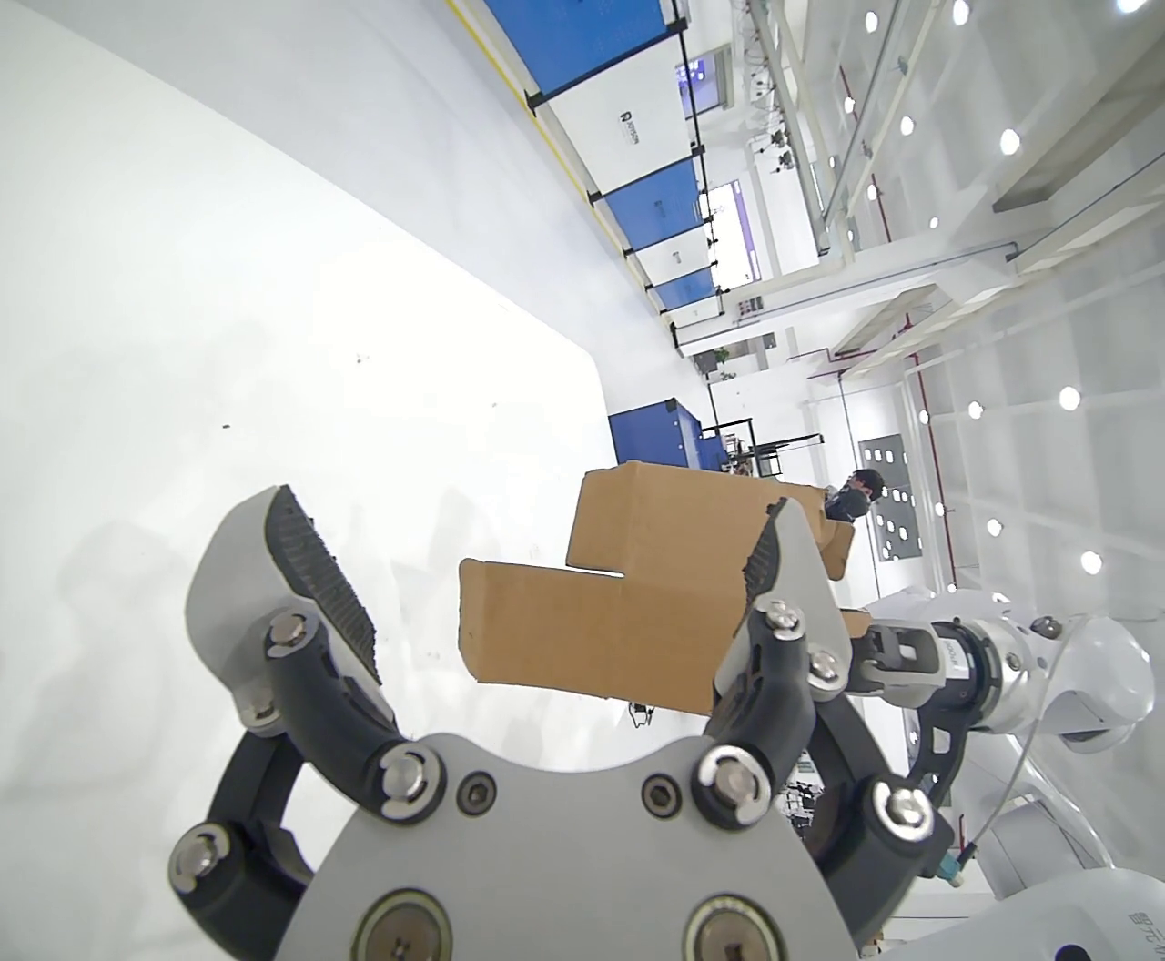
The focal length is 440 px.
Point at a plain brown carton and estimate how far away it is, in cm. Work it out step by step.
Location: (649, 635)
Edges: (634, 701), (669, 467)
Apparent span = √((669 − 634)² + (701 − 467)²) = 237 px
True span ≈ 14.2 cm
Distance from the camera = focal length × true span ÷ apparent span = 440 × 14.2 ÷ 237 = 26.4 cm
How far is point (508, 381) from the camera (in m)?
0.51
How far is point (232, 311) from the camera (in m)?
0.22
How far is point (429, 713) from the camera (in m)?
0.30
